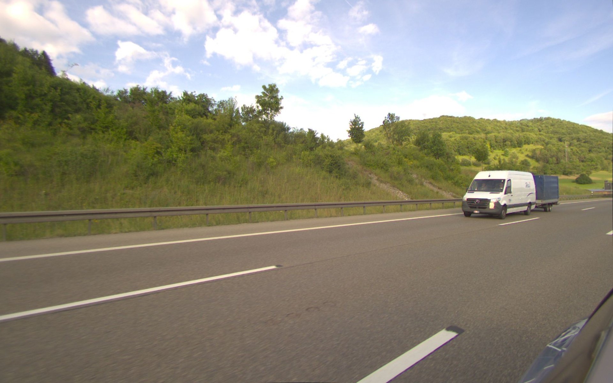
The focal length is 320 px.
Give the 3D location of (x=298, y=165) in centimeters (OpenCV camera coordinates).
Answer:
(-39, -184, 2753)

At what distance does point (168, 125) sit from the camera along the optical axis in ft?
77.1

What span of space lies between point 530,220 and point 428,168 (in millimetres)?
28949

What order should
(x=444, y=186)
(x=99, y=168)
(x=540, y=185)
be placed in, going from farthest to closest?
(x=444, y=186), (x=540, y=185), (x=99, y=168)

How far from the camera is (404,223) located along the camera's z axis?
518 inches

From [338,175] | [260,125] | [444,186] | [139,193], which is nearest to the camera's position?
[139,193]

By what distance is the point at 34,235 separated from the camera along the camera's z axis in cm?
998

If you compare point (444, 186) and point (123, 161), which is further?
point (444, 186)

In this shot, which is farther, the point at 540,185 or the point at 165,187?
the point at 540,185

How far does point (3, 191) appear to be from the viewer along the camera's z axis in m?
13.0

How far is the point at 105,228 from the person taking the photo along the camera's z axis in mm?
11325

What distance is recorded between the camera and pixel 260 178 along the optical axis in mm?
22223

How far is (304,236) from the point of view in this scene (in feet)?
31.7

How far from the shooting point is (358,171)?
98.7ft

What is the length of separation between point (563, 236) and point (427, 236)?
4.16 m

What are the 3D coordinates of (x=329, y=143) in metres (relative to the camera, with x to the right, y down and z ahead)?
(2.95, -4.73, 34.94)

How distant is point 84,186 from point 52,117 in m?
7.65

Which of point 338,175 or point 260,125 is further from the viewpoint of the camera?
point 260,125

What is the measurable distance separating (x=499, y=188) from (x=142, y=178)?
19.0 metres

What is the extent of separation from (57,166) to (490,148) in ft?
220

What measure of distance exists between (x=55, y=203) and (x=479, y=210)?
64.7ft

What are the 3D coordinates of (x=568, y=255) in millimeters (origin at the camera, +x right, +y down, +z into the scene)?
(5971, 1459, 7106)

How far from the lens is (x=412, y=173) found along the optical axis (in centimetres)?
4155
